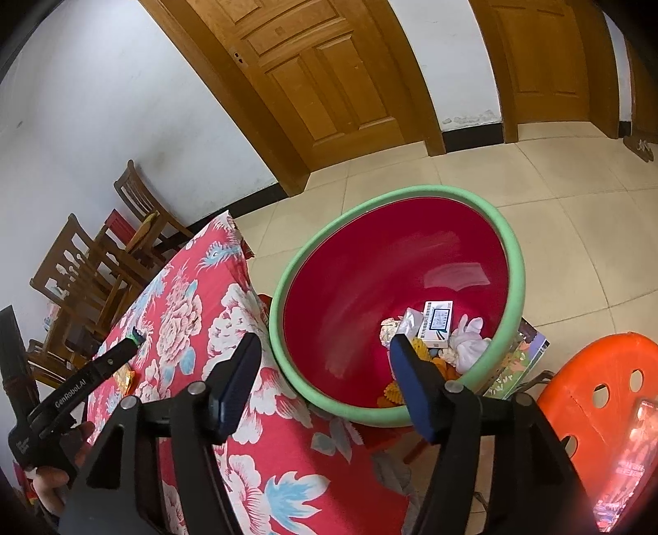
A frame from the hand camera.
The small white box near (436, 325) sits 36.7 cm from the camera.
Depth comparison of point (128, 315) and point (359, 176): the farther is point (359, 176).
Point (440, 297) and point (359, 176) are 110.5 cm apart.
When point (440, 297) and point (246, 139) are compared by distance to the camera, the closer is point (440, 297).
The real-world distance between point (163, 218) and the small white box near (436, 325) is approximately 196.4 cm.
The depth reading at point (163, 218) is 161.6 cm.
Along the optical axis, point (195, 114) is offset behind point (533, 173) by 33.3 cm.
